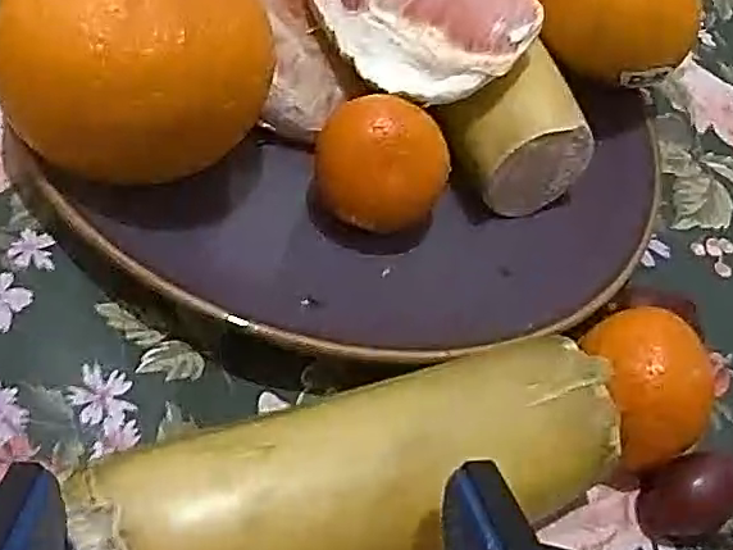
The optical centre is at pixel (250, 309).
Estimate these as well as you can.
(1) Camera-frame coordinates of the small mandarin (x forward, y right, z down), in cm?
Solution: (18.2, 2.9, -2.6)
